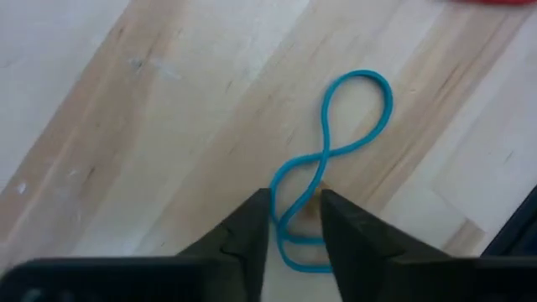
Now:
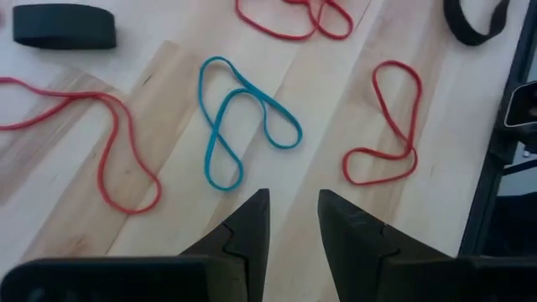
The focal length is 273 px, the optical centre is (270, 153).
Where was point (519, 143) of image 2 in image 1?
out of view
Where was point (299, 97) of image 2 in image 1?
out of view
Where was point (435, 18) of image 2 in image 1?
out of view
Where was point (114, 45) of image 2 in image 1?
out of view
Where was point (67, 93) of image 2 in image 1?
out of view
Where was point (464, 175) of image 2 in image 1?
out of view
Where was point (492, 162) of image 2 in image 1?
out of view
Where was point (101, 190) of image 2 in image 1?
out of view
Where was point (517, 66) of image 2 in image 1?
out of view
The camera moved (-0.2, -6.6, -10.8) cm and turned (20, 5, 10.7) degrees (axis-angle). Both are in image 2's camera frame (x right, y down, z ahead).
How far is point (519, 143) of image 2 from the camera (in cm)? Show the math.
In image 1: out of view, so can't triangulate
Estimated depth ≈ 22.7 cm
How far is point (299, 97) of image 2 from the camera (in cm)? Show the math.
In image 1: out of view, so can't triangulate
Estimated depth ≈ 20.7 cm
